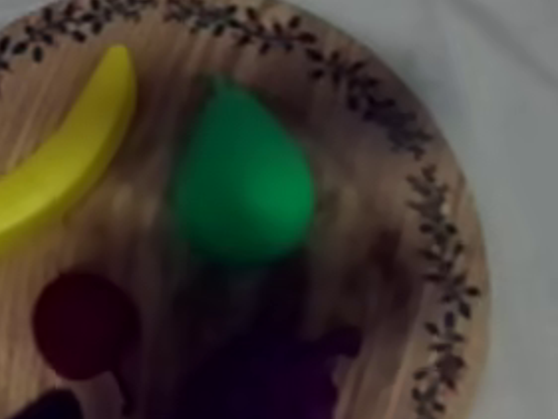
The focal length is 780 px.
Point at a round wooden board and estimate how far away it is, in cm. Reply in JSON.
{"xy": [445, 259], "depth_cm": 37.8}
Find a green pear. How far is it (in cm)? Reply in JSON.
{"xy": [239, 179], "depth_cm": 31.5}
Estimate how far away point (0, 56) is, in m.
0.336
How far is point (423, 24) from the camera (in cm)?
39.8
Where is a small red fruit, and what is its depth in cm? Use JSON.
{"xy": [86, 322], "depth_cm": 30.6}
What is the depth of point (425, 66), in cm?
39.6
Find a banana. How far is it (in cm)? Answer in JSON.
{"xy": [2, 189], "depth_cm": 30.6}
